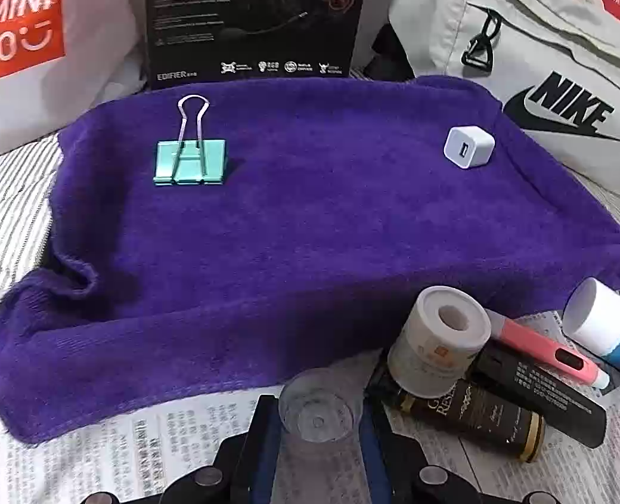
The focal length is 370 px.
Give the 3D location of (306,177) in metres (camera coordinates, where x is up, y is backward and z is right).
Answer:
(0.046, -0.223, -0.002)

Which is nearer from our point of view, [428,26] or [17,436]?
[17,436]

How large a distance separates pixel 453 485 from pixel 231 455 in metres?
0.055

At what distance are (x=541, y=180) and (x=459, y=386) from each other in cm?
20.5

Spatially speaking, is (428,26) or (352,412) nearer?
(352,412)

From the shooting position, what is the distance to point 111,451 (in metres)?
0.105

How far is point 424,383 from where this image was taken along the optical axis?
0.116m

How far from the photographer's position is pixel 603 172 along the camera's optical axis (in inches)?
12.04

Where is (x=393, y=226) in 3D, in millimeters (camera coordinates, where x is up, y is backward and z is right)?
(14, -198, 45)

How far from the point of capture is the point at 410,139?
279mm

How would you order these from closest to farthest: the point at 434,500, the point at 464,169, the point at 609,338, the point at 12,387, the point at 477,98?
the point at 434,500 → the point at 12,387 → the point at 609,338 → the point at 464,169 → the point at 477,98

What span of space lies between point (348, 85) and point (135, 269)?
0.700 ft

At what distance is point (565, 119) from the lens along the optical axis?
287mm

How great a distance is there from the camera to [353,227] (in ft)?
0.635

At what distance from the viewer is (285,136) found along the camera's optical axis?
0.845 feet

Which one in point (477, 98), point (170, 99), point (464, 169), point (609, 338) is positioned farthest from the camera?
point (477, 98)

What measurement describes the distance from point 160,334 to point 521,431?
0.453 ft

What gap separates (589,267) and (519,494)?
0.411 feet

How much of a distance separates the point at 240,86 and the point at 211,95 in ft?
0.074

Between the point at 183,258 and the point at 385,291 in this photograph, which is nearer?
the point at 385,291

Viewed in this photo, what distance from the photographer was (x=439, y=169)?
9.95 inches

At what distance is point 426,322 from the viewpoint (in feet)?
0.360

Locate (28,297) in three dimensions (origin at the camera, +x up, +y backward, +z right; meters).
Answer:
(-0.011, -0.103, -0.102)
